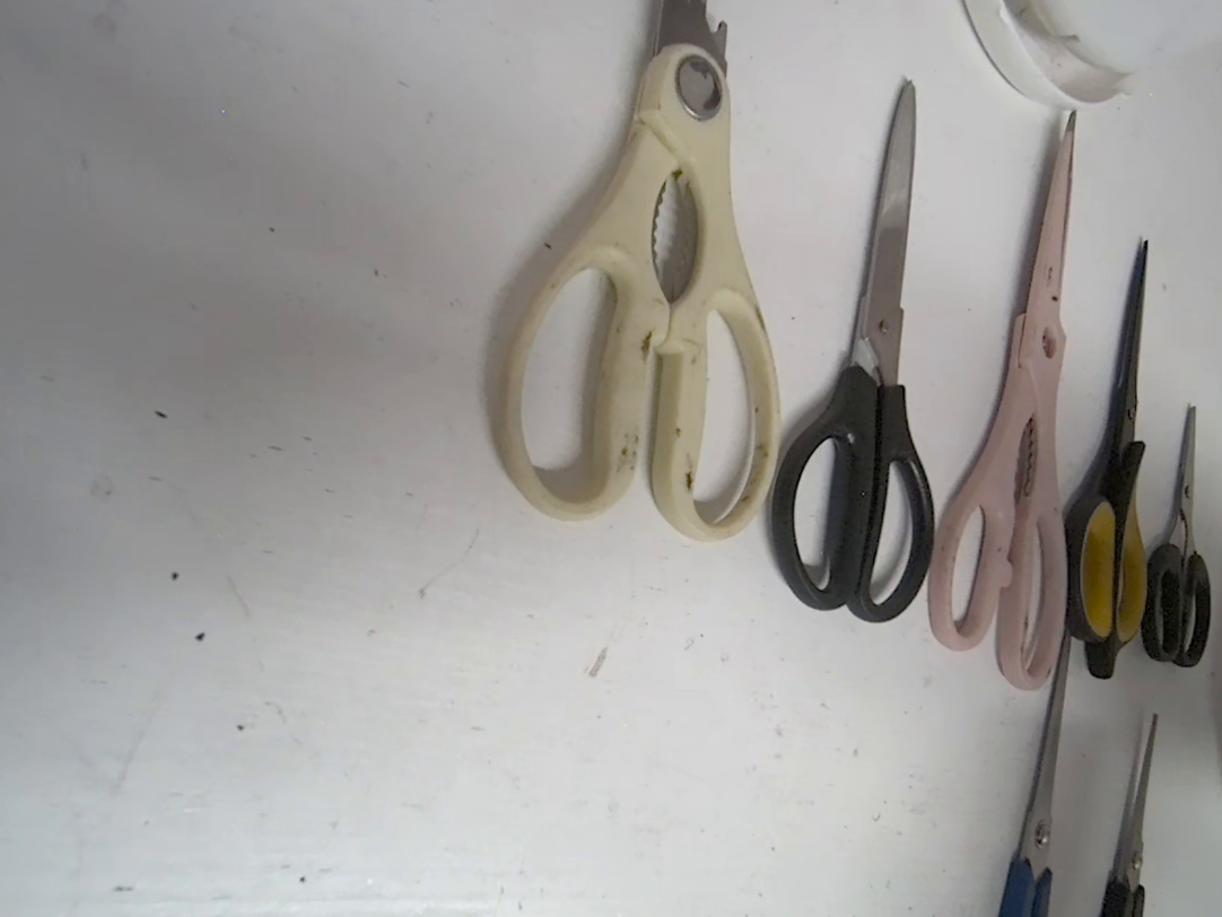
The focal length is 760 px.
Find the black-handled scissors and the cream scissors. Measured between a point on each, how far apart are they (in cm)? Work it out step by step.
Black-handled scissors: at (1176, 607), depth ~ 35.7 cm
Cream scissors: at (679, 127), depth ~ 19.8 cm
Offset across the image ~ 27.6 cm
Depth offset = 35.7 - 19.8 = 15.9 cm
Total distance = sqrt(offset across the image**2 + depth offset**2) = sqrt(27.6**2 + 15.9**2) = 31.9 cm
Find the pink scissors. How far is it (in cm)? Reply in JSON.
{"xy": [1011, 489], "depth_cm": 28.5}
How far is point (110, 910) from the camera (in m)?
0.148
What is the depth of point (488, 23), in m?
0.182
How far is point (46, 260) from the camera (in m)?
0.140
